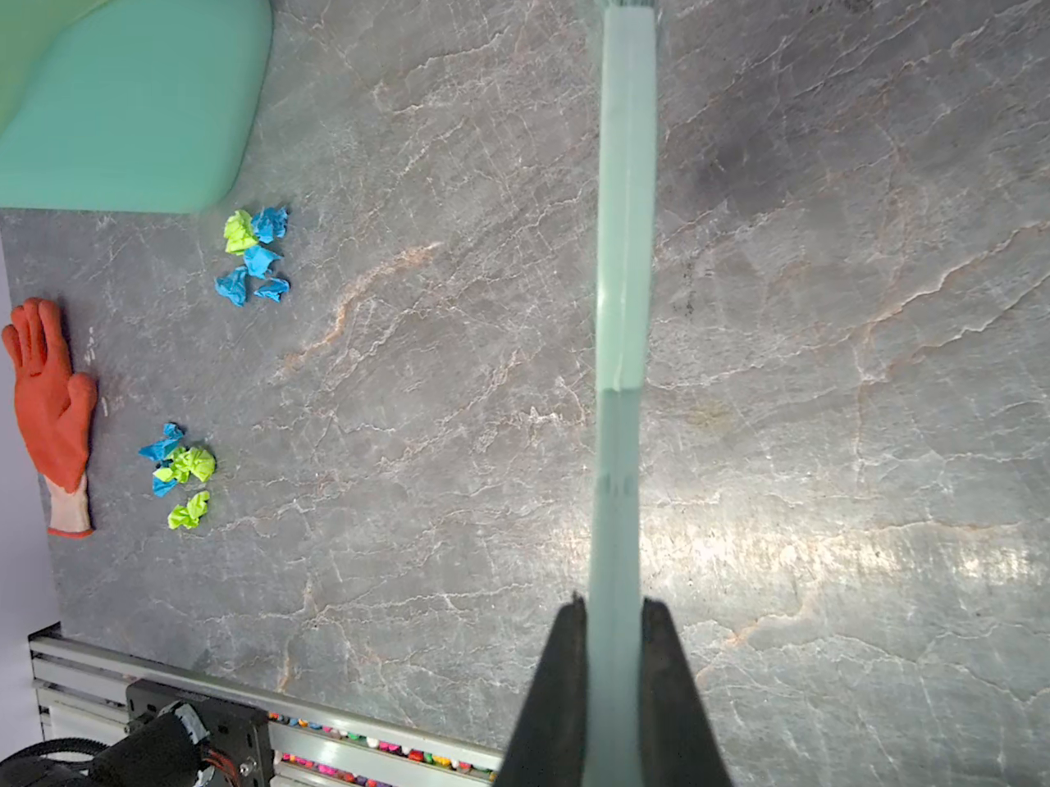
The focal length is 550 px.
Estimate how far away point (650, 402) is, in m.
0.287
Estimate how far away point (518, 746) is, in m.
0.064
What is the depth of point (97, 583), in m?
0.559
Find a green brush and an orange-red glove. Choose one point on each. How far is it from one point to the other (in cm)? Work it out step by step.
Green brush: pixel (626, 188), depth ≈ 9.7 cm
Orange-red glove: pixel (54, 410), depth ≈ 53.2 cm
Offset in the image plane ≈ 54.7 cm
Depth offset = 53.2 − 9.7 = 43.5 cm
Total distance = √(offset in the image plane² + depth offset²) = √(54.7² + 43.5²) = 69.9 cm
